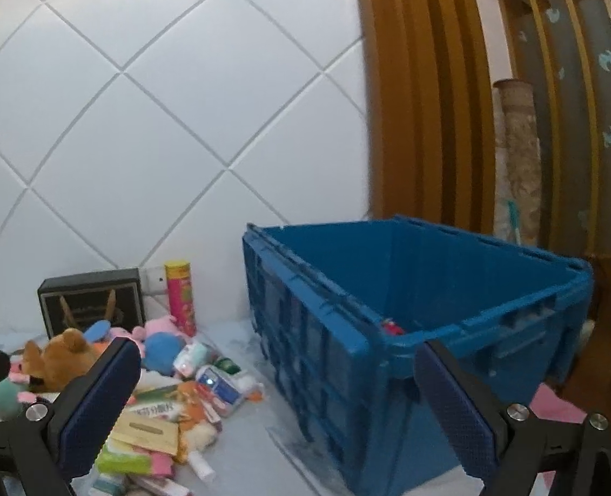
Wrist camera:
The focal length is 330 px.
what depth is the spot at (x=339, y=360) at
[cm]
27.7
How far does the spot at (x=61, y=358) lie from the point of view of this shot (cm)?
41.6
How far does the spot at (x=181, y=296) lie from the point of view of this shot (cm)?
80.2
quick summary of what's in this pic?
An open gripper faces a big blue plastic bin beside a pile of plush toys and small packages, with a tiled wall and brown curtain behind.
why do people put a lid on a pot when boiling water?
The lid traps heat, so the water boils faster and uses less energy.
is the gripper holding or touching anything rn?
nothing, it's empty
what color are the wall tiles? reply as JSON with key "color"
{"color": "white"}
